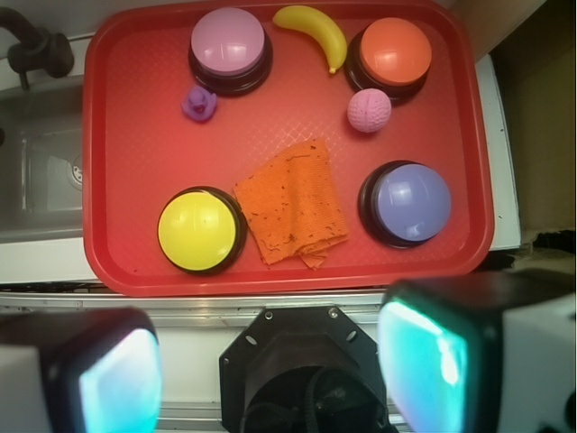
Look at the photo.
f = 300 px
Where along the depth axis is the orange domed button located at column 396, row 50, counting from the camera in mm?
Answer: about 275 millimetres
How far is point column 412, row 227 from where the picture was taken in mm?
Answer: about 266 millimetres
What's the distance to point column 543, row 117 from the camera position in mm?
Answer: about 272 millimetres
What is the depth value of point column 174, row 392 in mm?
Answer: about 292 millimetres
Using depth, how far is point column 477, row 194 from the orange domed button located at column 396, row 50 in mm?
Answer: about 164 millimetres
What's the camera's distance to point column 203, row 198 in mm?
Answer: about 259 millimetres
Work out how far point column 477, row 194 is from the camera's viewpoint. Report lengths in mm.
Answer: about 292 millimetres
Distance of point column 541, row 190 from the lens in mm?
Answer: about 282 millimetres
